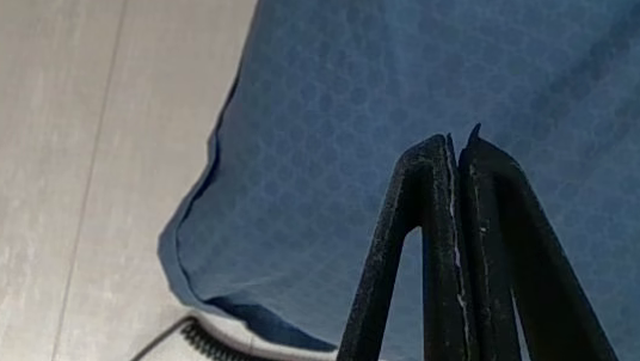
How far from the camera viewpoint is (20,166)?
39.31 inches

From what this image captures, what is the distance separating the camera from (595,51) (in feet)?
0.809

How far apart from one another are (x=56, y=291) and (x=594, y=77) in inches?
33.47

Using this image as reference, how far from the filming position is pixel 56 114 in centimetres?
100.0

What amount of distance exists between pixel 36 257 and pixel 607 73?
0.867m

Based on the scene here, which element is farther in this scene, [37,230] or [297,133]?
[37,230]

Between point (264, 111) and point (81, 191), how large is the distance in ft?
2.432

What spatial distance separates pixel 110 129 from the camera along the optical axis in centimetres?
99.0

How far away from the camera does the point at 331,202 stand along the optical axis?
286 millimetres

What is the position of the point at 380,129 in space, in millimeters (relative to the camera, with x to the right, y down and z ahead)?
(22, -18, 271)

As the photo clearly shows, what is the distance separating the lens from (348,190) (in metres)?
0.282

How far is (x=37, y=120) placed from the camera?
3.287 ft

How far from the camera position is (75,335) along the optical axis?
96.5 cm

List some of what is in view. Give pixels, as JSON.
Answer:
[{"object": "coiled black cable", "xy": [244, 352]}]

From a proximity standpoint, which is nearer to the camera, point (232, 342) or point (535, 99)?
point (535, 99)

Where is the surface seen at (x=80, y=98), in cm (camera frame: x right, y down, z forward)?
(-29.3, -10.2, 99.8)

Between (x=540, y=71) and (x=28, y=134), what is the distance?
86.5cm
